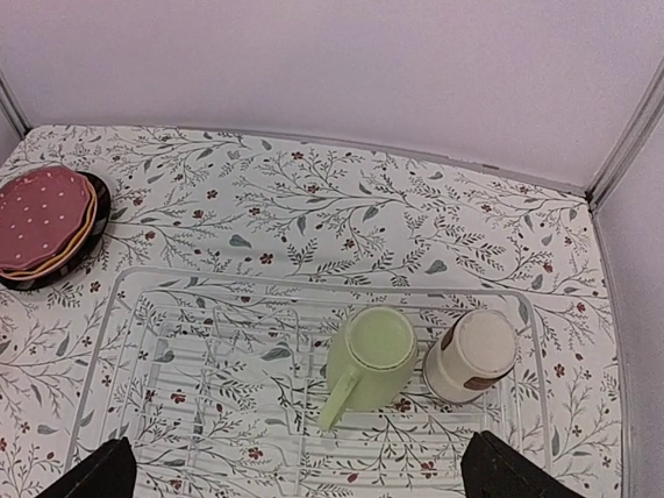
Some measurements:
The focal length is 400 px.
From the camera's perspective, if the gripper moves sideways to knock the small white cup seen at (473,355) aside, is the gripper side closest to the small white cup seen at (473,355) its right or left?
right
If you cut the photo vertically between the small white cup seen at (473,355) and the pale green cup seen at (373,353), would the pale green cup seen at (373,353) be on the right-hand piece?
no
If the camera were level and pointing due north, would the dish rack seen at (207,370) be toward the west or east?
west
